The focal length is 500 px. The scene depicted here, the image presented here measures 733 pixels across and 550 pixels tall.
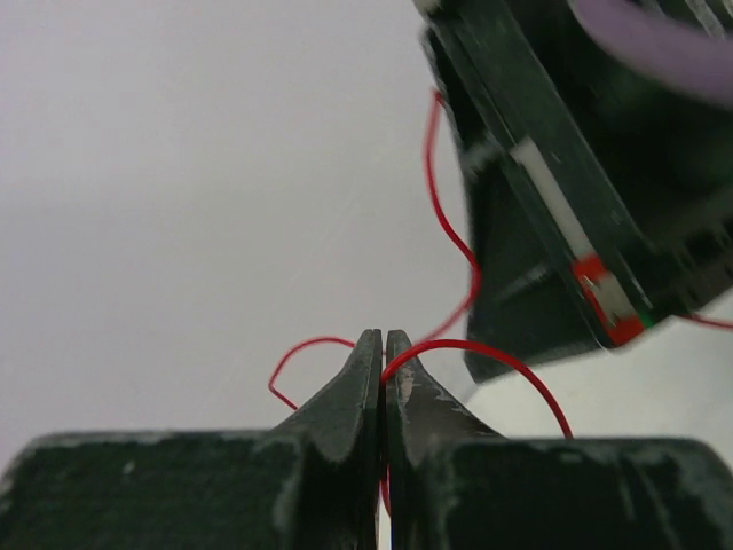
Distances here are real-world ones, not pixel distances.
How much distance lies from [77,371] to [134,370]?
44 mm

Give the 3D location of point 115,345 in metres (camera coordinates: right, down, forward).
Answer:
(-0.214, 0.060, 0.431)

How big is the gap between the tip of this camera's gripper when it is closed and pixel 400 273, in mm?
331

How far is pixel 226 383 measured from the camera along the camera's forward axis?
0.478m

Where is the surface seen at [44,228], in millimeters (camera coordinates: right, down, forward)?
(-238, -34, 377)

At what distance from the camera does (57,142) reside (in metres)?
0.356

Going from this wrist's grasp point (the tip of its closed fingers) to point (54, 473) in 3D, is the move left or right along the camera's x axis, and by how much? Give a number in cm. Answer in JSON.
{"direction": "left", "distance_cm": 2.7}

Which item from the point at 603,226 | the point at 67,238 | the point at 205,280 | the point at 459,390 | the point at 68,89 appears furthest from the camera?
the point at 459,390

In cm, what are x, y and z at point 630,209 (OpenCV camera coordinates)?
(5.1, -1.3, 9.3)

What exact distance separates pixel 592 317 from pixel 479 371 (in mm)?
78

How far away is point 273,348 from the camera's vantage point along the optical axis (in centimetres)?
47.6

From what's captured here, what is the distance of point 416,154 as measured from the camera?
43.0cm

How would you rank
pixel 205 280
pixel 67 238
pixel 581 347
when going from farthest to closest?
pixel 205 280 > pixel 67 238 > pixel 581 347

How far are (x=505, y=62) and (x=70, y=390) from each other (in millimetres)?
460

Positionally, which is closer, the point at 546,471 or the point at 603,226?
the point at 546,471

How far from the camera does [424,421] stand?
80 mm

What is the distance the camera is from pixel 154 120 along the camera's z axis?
366 millimetres

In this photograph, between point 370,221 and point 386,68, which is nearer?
point 386,68

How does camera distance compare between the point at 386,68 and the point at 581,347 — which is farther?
the point at 386,68

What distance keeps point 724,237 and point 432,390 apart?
0.249 ft

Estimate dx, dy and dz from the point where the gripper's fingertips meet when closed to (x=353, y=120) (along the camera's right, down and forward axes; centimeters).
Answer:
(-1.6, -14.4, 25.4)

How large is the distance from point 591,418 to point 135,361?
0.400 metres

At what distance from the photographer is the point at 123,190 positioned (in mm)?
381

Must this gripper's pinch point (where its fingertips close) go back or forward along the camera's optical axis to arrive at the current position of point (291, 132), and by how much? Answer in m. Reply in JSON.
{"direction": "forward", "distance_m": 0.245}

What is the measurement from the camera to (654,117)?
0.301 feet

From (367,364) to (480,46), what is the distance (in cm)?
7.6

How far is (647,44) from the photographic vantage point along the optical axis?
3.20 inches
